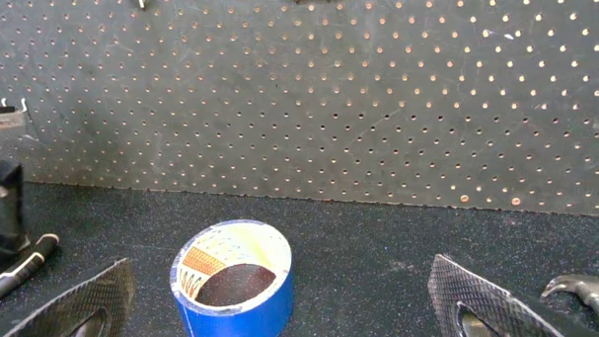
Question: Which side of the image is free of the pegboard at 403,91, left or right?
Answer: left

Question: Which of the gripper's sides, right or left, faces away from the tape roll from the wrist camera's view?
Answer: right

